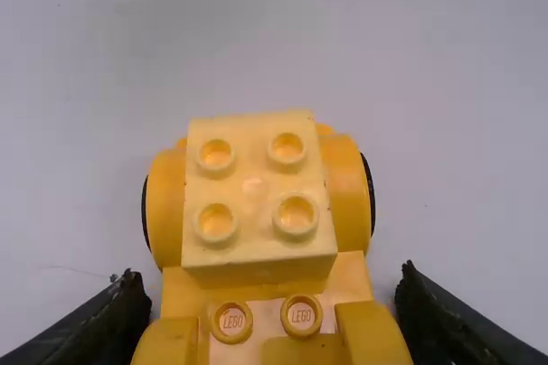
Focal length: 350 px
To touch the pale four-stud brick at (254, 185), the robot must shift its gripper 0 centimetres to the left, 3 centimetres up and 0 centimetres back.
Aligning the claw with the yellow taxi chassis at (348, 187) in the gripper's frame takes 2 centimetres to the right and 3 centimetres up.
